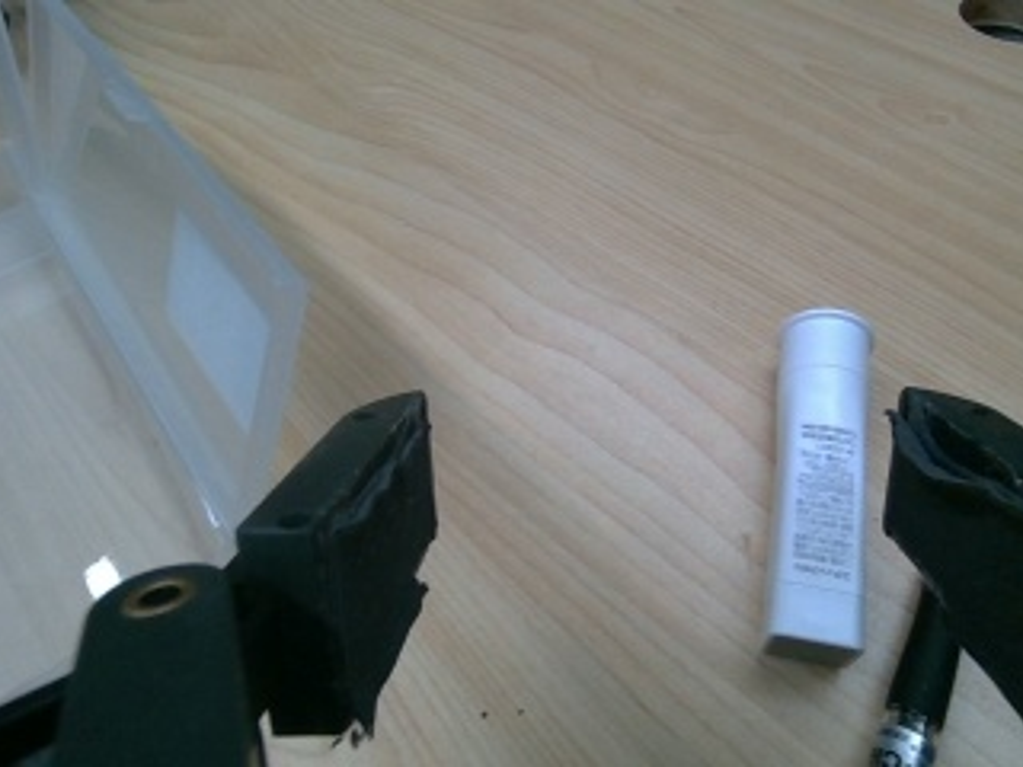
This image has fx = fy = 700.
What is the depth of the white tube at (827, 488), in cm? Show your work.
Actual span ~ 2.0 cm
Edges: (777, 487), (863, 489)
Apparent span = sqrt((863 - 777)**2 + (489 - 487)**2) = 86 px
Distance = focal length * actual span / apparent span = 700 * 2.0 / 86 = 16.3 cm
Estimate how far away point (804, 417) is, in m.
0.174
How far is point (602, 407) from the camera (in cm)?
20.4
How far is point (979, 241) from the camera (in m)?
0.239
